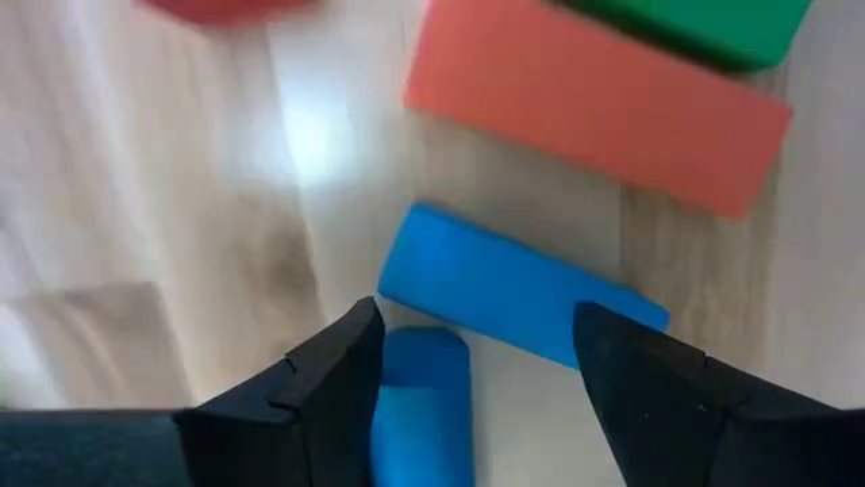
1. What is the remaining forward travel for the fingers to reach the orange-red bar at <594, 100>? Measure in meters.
That'd be 0.008 meters.
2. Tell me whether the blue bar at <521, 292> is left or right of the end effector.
Right for the blue bar at <521, 292>.
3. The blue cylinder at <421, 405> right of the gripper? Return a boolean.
false
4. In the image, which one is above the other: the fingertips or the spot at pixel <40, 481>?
In the image, the fingertips are above the spot at pixel <40, 481>.
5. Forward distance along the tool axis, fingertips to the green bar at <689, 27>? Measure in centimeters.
Something like 1.1 centimeters.
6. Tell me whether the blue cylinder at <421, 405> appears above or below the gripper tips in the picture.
The blue cylinder at <421, 405> appears below the gripper tips in the picture.
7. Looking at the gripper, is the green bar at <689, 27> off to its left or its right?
Easy: right.
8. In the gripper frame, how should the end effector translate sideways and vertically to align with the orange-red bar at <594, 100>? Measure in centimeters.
The gripper should go 2.5 centimeters right and 5.3 centimeters up.
